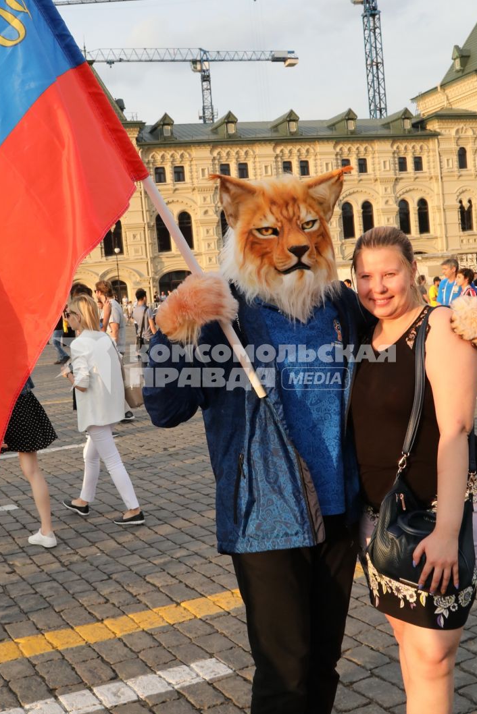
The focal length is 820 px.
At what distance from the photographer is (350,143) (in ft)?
170

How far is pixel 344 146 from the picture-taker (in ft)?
170

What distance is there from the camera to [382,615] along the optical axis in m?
4.65

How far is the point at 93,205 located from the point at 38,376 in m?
18.5

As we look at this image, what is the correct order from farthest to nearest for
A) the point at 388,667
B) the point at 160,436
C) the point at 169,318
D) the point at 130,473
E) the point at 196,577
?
the point at 160,436 > the point at 130,473 > the point at 196,577 > the point at 388,667 > the point at 169,318

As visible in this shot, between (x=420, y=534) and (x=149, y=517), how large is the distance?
4698 millimetres

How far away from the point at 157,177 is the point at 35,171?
154 ft

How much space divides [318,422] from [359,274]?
51cm

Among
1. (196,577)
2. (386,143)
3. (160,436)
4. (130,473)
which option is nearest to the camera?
(196,577)

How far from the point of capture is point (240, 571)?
2.70m

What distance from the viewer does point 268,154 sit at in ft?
166

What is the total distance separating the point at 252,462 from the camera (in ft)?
8.66

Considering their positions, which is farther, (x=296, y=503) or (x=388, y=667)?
(x=388, y=667)

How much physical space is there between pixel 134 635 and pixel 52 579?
1274mm

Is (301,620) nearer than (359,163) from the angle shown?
Yes

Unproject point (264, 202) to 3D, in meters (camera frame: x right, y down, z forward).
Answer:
(0.09, -0.51, 2.70)

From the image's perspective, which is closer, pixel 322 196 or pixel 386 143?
pixel 322 196

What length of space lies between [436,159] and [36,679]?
5328 cm

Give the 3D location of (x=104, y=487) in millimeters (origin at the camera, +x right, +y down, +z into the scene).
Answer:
(-1376, 1340, 8343)

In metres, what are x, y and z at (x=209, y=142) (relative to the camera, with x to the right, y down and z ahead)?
(-1.75, -12.98, 49.51)

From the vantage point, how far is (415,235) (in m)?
53.2

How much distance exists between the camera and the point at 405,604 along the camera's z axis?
8.31 ft

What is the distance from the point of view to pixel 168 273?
50083mm
